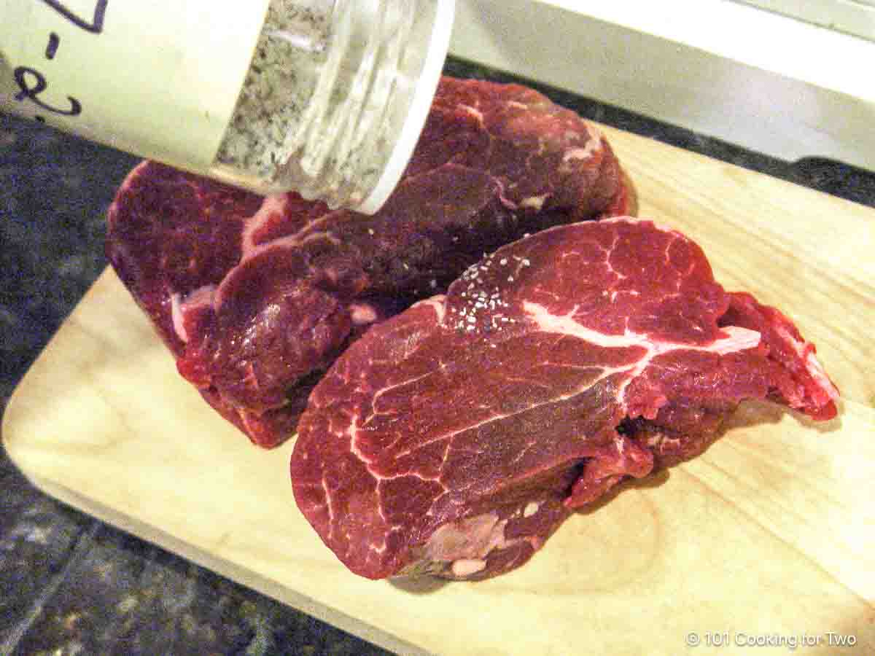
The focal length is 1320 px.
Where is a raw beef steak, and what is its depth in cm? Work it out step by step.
Location: (535, 397)
Endpoints: (299, 498), (771, 310)
Size in the image = √((771 - 299)² + (498 - 310)²) = 508 px
Real size ≈ 13.5 cm
Distance = focal length × real size / size in the image = 1320 × 13.5 / 508 = 35.1 cm
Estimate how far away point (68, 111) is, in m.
0.294
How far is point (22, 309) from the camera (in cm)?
44.9
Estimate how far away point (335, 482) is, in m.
0.348
